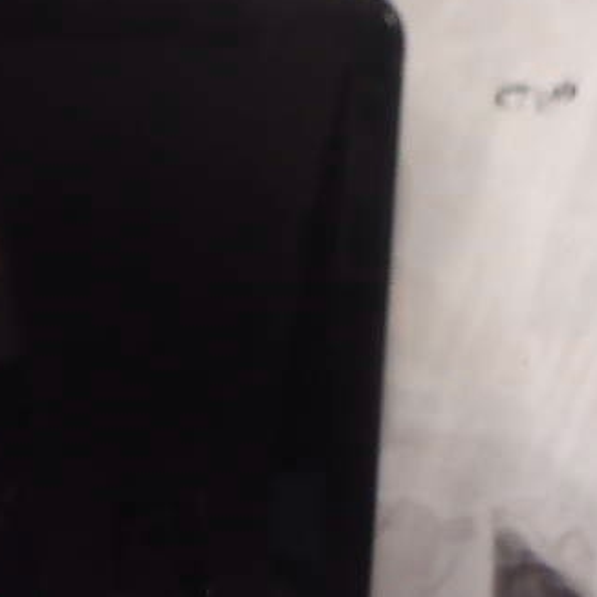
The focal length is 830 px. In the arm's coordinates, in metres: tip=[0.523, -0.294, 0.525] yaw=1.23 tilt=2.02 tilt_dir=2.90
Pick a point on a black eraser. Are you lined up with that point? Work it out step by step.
Black eraser: pixel (138, 303)
Where the gripper would land if lowered vertically: (172, 543)
Error right in the picture ≈ -0.010 m
Error up in the picture ≈ 0.005 m
Picture right, in the arm's axes = (cos(yaw), sin(yaw)) = (cos(1.23), sin(1.23)) = (0.334, 0.942)
Picture up, in the arm's axes = (-sin(yaw), cos(yaw)) = (-0.942, 0.334)
Move = error right * picture right + error up * picture up = -0.010 * (0.334, 0.942) + 0.005 * (-0.942, 0.334) = (-0.008, -0.008) m
Target = tip + move = (0.523, -0.294) + (-0.008, -0.008) = (0.515, -0.302) m
Distance to move = sqrt((-0.008)^2 + (-0.008)^2) = 0.011 m
Lined up (within 0.02 m)? 0.011 < 0.02, so yes
